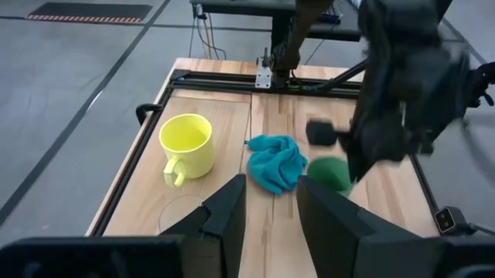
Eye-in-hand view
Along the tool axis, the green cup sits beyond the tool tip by 0.32 meters.
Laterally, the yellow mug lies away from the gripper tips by 0.13 meters left.
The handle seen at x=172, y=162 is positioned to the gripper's left.
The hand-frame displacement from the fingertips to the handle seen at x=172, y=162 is 0.13 meters left, 0.11 meters down and 0.26 meters forward.
